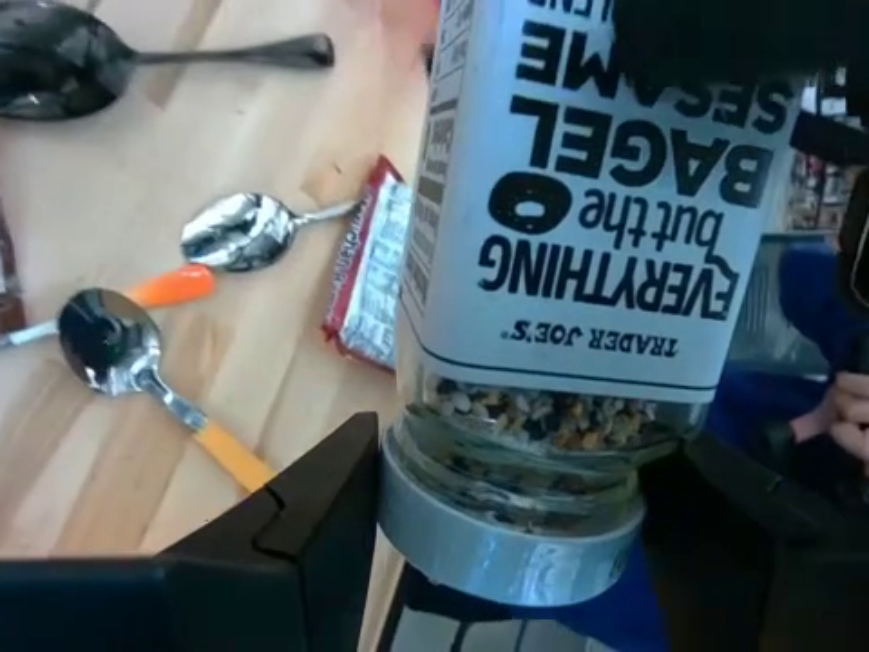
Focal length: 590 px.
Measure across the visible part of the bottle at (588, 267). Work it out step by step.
Physical span ≈ 6.8 cm
Edge pixels: (536, 606), (619, 69)
Span in pixels = √((619 - 536)² + (606 - 69)²) = 543 px
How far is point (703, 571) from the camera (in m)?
0.077
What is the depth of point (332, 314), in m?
0.362
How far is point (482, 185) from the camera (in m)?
0.066
